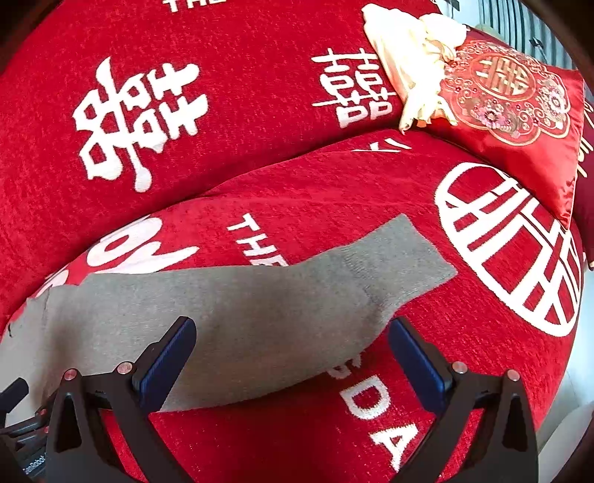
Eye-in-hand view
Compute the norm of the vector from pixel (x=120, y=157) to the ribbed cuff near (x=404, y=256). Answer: approximately 33.5 cm
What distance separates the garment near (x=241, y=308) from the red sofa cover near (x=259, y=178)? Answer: approximately 19.1 cm
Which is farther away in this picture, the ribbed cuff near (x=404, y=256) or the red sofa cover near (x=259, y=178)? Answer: the red sofa cover
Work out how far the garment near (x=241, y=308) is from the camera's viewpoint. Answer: approximately 17.1 cm
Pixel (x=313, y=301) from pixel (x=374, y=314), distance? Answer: approximately 4.9 cm
